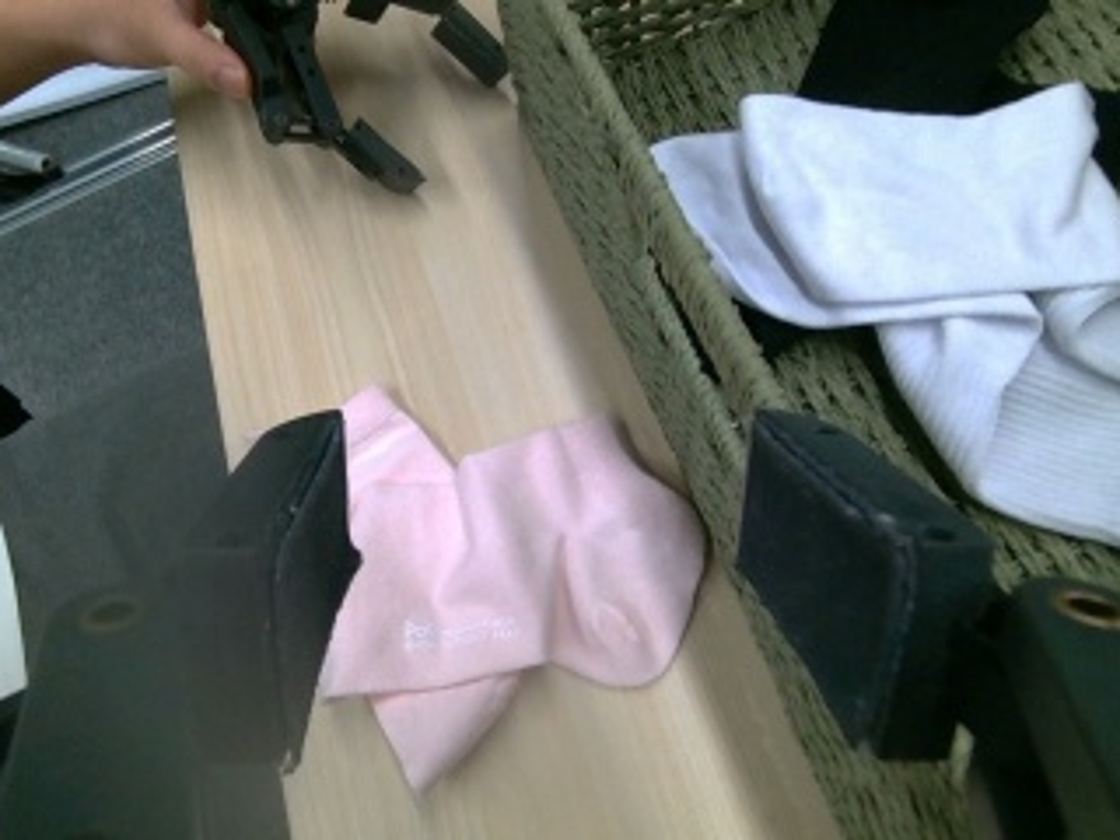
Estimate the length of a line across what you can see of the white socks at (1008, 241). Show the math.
Physical span ≈ 10.9 cm
Edges: (896, 377), (1093, 140)
Apparent span = sqrt((1093 - 896)^2 + (377 - 140)^2) = 308 px
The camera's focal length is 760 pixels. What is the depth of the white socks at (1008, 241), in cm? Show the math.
Distance = focal length * physical span / apparent span = 760 * 10.9 / 308 = 26.9 cm
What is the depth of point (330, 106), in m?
0.33
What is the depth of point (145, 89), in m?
1.42
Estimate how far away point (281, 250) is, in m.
0.37
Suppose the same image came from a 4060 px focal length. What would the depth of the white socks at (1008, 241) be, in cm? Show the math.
Distance = focal length * physical span / apparent span = 4060 * 10.9 / 308 = 143.7 cm
